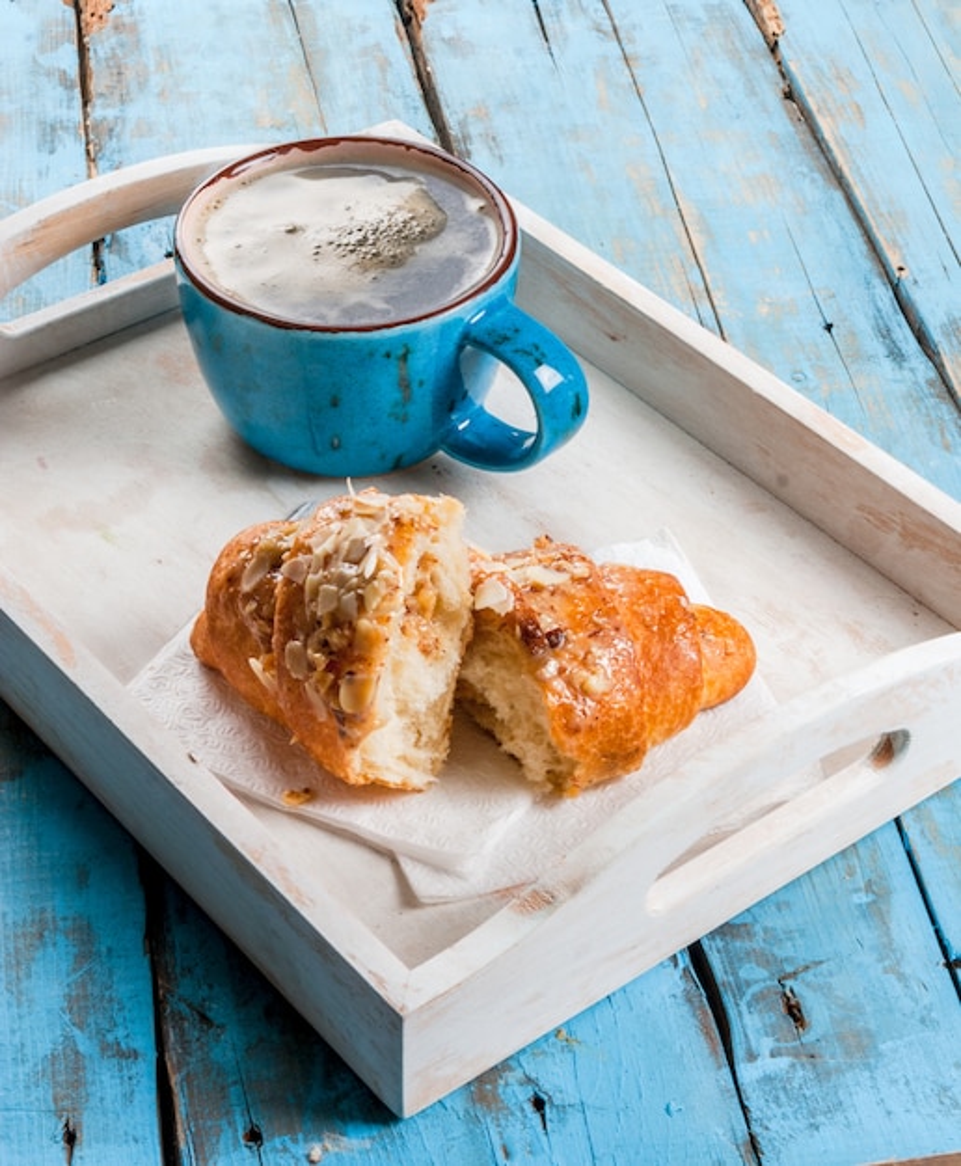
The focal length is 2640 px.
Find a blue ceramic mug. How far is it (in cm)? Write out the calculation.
Pixel: (369, 311)
Edges: (187, 203), (574, 431)
Apparent span = sqrt((574 - 187)^2 + (431 - 203)^2) = 449 px
True span ≈ 13.2 cm
Depth = focal length * true span / apparent span = 2640 * 13.2 / 449 = 77.6 cm
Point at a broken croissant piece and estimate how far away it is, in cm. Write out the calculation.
Pixel: (347, 632)
Edges: (313, 513), (399, 788)
Apparent span = sqrt((399 - 313)^2 + (788 - 513)^2) = 288 px
True span ≈ 7.5 cm
Depth = focal length * true span / apparent span = 2640 * 7.5 / 288 = 68.8 cm
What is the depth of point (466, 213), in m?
0.795
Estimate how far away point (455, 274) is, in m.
0.773
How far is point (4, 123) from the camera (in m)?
1.015
